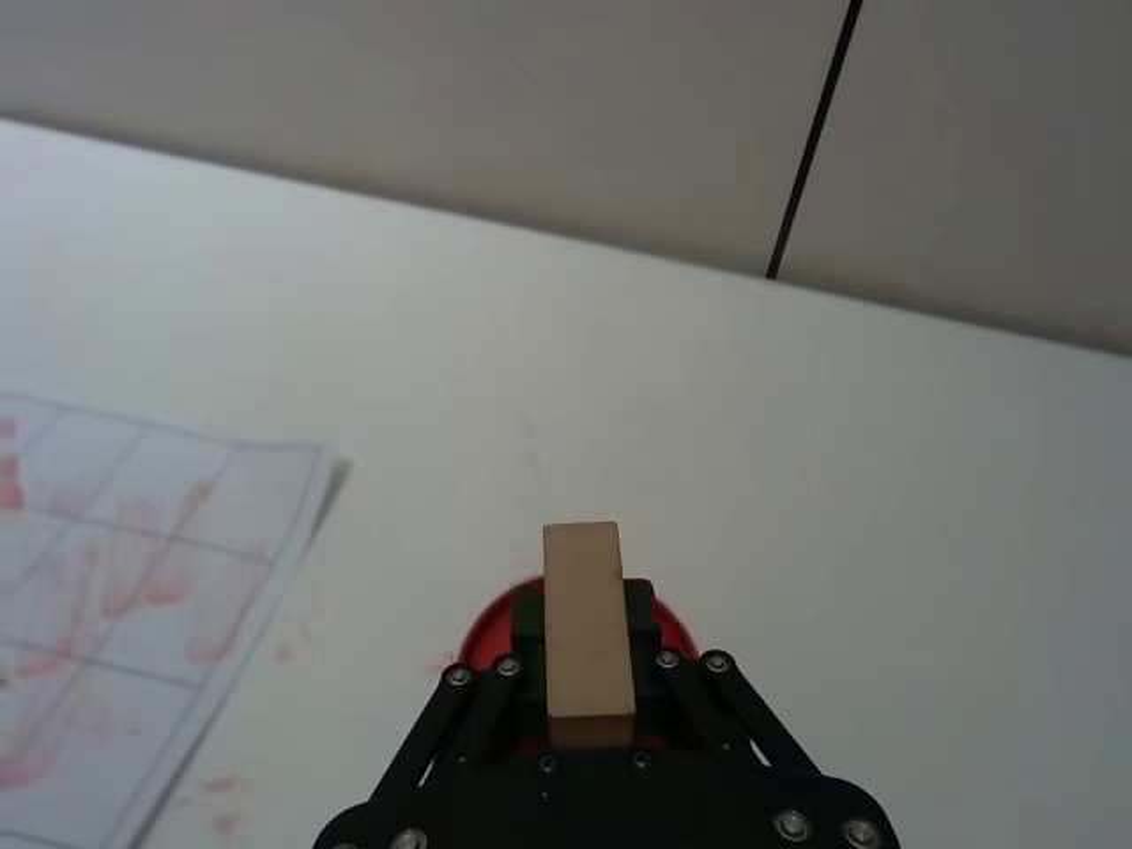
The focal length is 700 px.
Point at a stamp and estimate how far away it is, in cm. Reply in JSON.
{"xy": [586, 609], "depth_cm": 14.8}
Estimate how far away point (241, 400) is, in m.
0.259
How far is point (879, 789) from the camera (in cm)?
19.3
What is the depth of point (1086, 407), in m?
0.296
